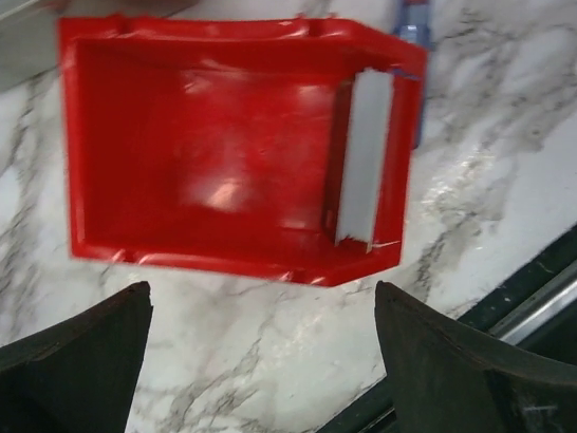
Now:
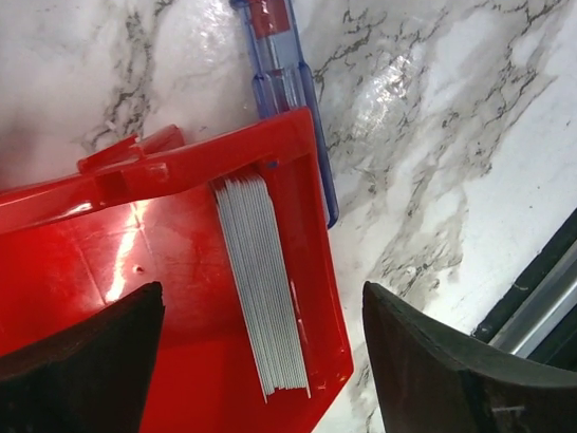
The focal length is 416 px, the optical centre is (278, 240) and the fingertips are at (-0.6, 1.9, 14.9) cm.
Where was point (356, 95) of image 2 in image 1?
[456, 67]
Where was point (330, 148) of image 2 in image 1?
[426, 99]
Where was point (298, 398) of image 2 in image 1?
[360, 248]
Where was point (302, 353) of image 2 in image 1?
[373, 220]
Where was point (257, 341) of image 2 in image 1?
[344, 199]
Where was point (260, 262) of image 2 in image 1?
[371, 128]
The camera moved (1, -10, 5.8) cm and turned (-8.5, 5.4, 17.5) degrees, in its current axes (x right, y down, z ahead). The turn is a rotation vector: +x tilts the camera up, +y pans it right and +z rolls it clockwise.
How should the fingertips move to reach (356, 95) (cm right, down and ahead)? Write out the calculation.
Match in image 1: (456, 67)
Lens distortion: small
With the camera's turn undone = (456, 67) rotated by (8.5, -5.4, -17.5) degrees = (353, -47)
Disparity in y = -47 - 95 = -142 px
Pixels from centre = -47 - 240 = -287 px
Depth = (focal length * move down - pixels from centre * move ahead) / disparity = (416 * (-10) - (-287) * 5.8) / (-142) = (-4160 - (-1664.6)) / (-142) = -2495.4 / (-142) = 17.6 cm
Right of the camera = (x - centre x) * depth / focal length = (356 - 278) * 17.6 / 416 = 3.3 cm
Down from the camera = (y - centre y) * depth / focal length = (95 - 240) * 17.6 / 416 = -6.1 cm
Offset = (right, down, depth) - fingertips = (3.3, -6.1, 17.6) - (-0.6, 1.9, 14.9) = (3.9, -8.0, 2.7) cm
Between the fingers? no
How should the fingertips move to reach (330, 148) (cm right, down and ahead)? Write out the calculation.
Match in image 1: (426, 99)
Lens distortion: small
With the camera's turn undone = (426, 99) rotated by (8.5, -5.4, -17.5) degrees = (332, -4)
Disparity in y = -4 - 148 = -152 px
Pixels from centre = -4 - 240 = -244 px
Depth = (focal length * move down - pixels from centre * move ahead) / disparity = (416 * (-10) - (-244) * 5.8) / (-152) = (-4160 - (-1415.2)) / (-152) = -2744.8 / (-152) = 18.1 cm
Right of the camera = (x - centre x) * depth / focal length = (330 - 278) * 18.1 / 416 = 2.3 cm
Down from the camera = (y - centre y) * depth / focal length = (148 - 240) * 18.1 / 416 = -4.0 cm
Offset = (right, down, depth) - fingertips = (2.3, -4.0, 18.1) - (-0.6, 1.9, 14.9) = (2.9, -5.9, 3.2) cm
Between the fingers? no
